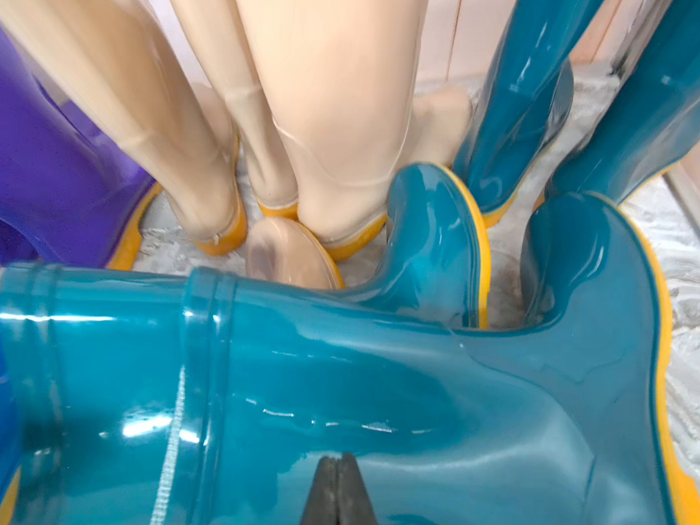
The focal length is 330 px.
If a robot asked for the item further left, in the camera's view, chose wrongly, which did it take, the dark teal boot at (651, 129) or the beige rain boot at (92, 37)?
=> The dark teal boot.
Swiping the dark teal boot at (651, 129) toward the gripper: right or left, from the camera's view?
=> Left.
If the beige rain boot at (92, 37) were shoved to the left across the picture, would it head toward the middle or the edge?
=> The edge.
